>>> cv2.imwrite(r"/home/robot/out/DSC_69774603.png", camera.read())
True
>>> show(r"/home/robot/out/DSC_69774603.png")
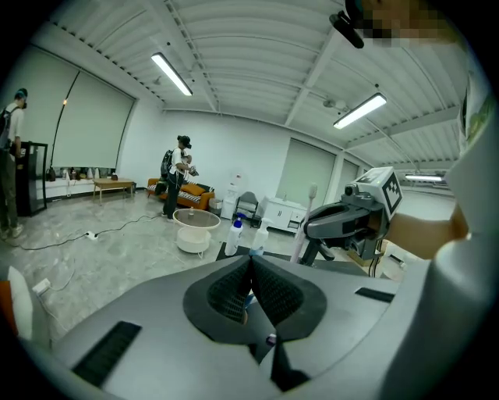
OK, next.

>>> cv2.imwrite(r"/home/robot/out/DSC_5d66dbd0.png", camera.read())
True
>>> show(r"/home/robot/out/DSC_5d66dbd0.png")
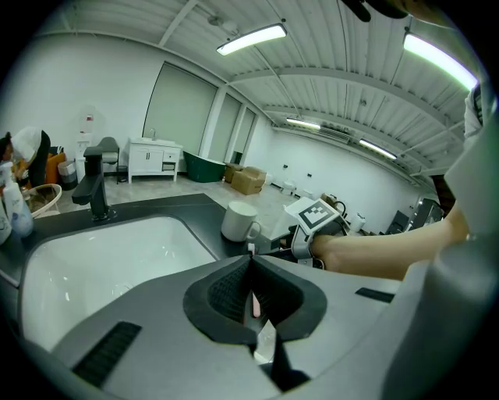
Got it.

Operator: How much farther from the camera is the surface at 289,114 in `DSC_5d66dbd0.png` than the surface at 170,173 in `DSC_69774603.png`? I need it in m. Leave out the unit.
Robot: 1.8
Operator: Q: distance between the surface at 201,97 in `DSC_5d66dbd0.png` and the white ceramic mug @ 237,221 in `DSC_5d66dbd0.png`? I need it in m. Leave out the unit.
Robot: 3.8
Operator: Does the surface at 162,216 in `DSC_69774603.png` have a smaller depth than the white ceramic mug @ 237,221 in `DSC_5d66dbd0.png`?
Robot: no
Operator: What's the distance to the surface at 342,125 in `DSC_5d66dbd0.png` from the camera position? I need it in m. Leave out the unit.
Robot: 2.6
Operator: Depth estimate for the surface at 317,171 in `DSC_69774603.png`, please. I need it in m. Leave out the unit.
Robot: 3.3
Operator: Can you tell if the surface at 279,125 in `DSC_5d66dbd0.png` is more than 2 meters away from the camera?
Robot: yes
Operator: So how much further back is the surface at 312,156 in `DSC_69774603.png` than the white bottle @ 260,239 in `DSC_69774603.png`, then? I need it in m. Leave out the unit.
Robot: 2.8
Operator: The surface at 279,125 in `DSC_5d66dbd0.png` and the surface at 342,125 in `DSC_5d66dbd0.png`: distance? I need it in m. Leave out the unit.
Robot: 3.2
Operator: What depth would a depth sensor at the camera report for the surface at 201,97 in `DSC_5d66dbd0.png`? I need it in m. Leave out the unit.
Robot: 2.5
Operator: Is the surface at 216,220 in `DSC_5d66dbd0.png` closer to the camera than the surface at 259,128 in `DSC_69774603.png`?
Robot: yes
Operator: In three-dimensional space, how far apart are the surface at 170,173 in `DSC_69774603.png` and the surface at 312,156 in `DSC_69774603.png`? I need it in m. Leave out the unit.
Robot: 3.8
